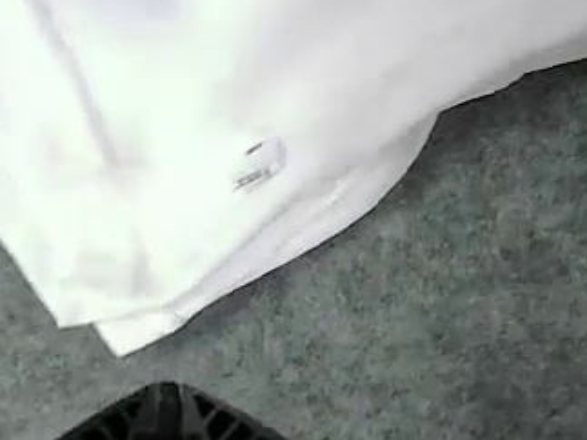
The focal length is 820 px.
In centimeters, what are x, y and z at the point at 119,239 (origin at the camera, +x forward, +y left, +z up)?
(20.2, 4.3, -0.5)

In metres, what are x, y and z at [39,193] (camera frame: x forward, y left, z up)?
(0.201, 0.063, 0.007)

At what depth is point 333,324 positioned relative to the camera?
22.0 cm

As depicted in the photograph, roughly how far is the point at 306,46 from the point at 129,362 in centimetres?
9.6

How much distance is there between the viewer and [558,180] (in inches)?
8.43

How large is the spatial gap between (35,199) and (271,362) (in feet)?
0.25

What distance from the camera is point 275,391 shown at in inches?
8.74

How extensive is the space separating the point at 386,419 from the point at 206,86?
0.10m

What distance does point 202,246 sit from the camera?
0.19 meters

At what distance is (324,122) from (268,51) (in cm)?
2.0

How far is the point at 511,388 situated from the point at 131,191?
0.11 m

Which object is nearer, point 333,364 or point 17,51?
point 17,51

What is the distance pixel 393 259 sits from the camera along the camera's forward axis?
0.22 meters

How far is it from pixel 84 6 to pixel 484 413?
14.5cm

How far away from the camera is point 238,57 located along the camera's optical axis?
0.19 m

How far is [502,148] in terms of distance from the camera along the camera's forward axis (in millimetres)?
212

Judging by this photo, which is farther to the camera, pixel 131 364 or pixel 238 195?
pixel 131 364

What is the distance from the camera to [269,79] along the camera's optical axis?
0.614ft

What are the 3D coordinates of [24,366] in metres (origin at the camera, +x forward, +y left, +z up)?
(0.219, 0.074, -0.040)

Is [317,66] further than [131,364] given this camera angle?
No

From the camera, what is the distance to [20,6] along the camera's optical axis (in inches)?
7.40
